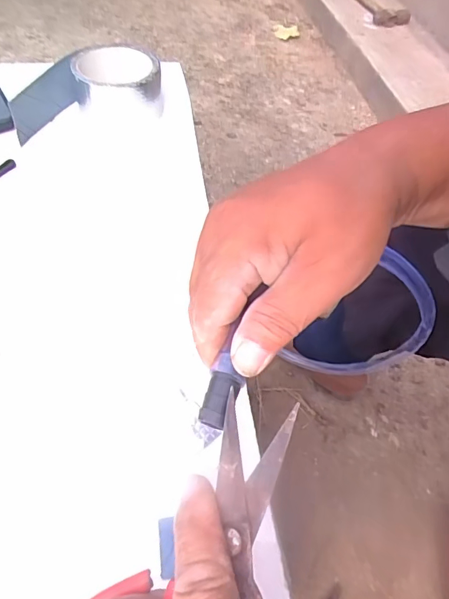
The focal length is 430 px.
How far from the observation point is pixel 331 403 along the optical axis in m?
0.703

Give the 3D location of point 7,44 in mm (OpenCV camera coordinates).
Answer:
(-638, -752, 1255)

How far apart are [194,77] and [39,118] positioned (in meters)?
0.924

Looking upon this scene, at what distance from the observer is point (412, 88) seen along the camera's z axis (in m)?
1.158

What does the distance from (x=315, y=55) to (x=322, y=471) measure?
1.264 meters

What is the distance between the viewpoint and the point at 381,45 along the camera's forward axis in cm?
125.3

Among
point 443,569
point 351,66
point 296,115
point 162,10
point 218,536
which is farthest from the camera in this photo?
point 162,10

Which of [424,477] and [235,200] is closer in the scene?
[235,200]

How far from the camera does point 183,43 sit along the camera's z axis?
1.367 meters

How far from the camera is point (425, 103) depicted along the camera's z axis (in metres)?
1.166

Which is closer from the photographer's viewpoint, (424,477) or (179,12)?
(424,477)

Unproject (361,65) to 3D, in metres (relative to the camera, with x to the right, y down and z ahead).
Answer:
(0.400, -0.686, 1.249)

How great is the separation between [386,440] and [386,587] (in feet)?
0.638

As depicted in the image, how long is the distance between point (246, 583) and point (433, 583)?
0.534m

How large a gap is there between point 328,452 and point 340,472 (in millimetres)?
31

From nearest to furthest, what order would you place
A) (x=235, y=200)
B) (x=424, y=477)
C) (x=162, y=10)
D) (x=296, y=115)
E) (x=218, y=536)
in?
1. (x=218, y=536)
2. (x=235, y=200)
3. (x=424, y=477)
4. (x=296, y=115)
5. (x=162, y=10)

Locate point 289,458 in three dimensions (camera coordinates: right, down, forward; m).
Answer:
(0.095, 0.232, 0.639)

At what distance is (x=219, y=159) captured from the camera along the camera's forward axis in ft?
3.364

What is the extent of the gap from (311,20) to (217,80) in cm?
56.5

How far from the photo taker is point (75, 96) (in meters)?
0.472

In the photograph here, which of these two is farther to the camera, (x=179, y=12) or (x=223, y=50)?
(x=179, y=12)

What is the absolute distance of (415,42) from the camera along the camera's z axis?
128.8 cm

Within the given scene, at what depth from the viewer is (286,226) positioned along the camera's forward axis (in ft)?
0.621
